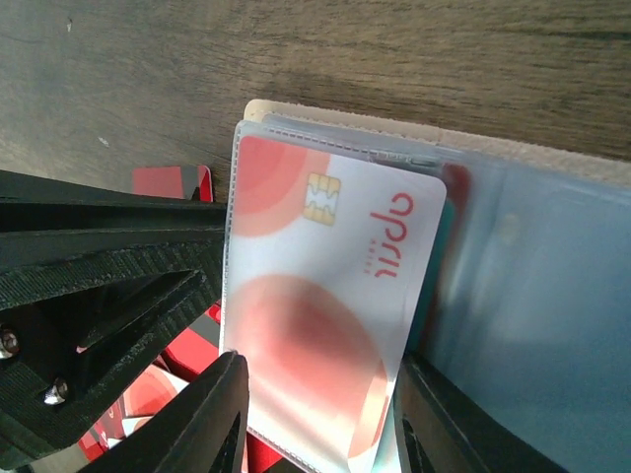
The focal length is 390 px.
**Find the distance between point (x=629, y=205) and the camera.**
Approx. 6.3 cm

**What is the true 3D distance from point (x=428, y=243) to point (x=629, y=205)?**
Approx. 3.3 cm

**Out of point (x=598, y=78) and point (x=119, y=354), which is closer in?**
Point (x=598, y=78)

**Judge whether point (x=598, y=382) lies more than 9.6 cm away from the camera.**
Nope

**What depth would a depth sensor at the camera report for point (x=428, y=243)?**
Approx. 7.8 cm

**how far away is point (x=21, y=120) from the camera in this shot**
Approx. 25.3 cm

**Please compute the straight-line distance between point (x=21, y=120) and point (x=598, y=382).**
Approx. 32.5 cm

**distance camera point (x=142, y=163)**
Approx. 16.7 cm

